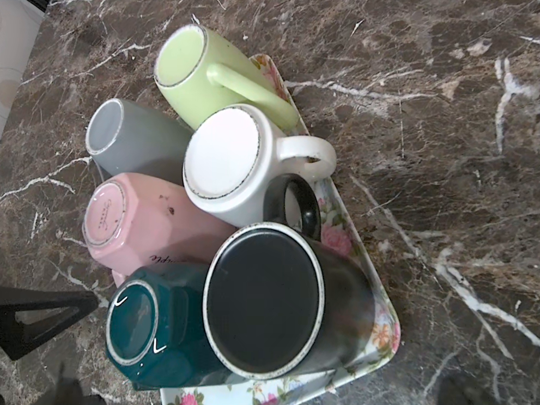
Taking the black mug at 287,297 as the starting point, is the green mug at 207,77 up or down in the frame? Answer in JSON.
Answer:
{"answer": "up"}
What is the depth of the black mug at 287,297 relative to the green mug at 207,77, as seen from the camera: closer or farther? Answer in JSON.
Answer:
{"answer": "closer"}
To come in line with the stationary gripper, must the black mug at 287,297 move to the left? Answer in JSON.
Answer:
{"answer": true}
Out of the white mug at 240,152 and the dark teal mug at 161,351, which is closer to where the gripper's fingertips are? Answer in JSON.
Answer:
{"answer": "dark teal mug"}
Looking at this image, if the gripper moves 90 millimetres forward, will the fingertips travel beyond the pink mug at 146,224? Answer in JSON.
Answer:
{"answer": false}
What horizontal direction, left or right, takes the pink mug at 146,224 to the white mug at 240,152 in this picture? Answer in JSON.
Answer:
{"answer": "right"}
